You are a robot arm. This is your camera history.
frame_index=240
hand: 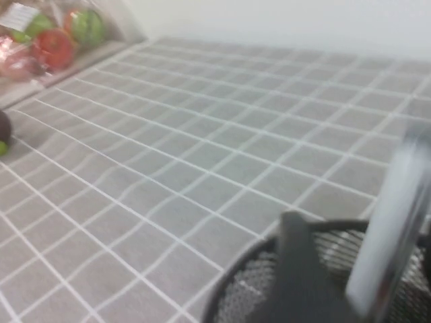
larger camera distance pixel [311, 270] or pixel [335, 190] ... Pixel [335, 190].
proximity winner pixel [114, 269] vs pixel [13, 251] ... Pixel [114, 269].
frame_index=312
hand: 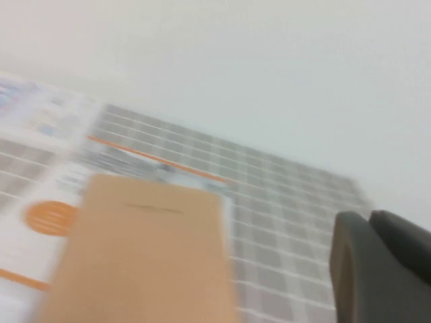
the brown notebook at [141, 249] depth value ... 34.1 centimeters.
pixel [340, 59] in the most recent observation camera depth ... 64.4 centimeters.
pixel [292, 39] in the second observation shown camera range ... 63.6 centimeters.
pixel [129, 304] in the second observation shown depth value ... 28.7 centimeters.
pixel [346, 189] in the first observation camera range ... 30.9 centimeters.
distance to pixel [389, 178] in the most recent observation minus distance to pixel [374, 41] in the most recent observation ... 10.8 centimeters.
